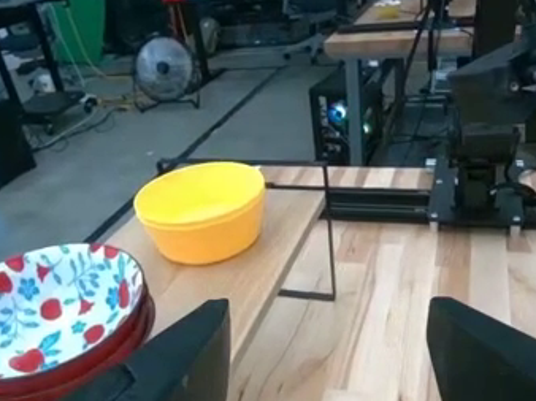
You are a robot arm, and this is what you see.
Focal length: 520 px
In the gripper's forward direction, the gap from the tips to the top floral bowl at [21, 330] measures 7.7 in.
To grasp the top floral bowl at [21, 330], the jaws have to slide left.
